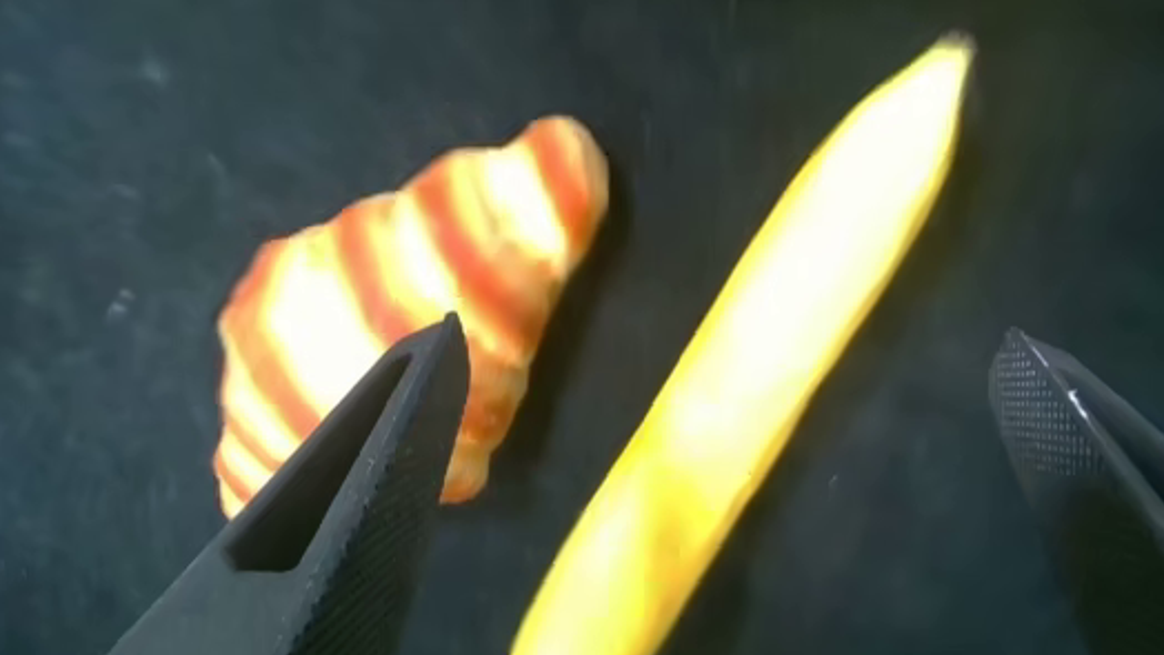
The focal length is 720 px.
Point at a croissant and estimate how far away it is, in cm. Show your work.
Position in the image: (469, 243)
Endpoints: (218, 329), (552, 306)
Apparent size = sqrt((552 - 218)**2 + (329 - 306)**2) = 335 px
Physical size ~ 8.9 cm
Depth = focal length * physical size / apparent size = 720 * 8.9 / 335 = 19.1 cm
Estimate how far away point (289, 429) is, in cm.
18.5
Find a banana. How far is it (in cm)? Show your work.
Position in the image: (829, 245)
Endpoints: (676, 366), (787, 435)
Apparent size = sqrt((787 - 676)**2 + (435 - 366)**2) = 131 px
Physical size ~ 3.4 cm
Depth = focal length * physical size / apparent size = 720 * 3.4 / 131 = 18.7 cm
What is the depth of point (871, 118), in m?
0.164
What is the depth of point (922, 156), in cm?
16.4
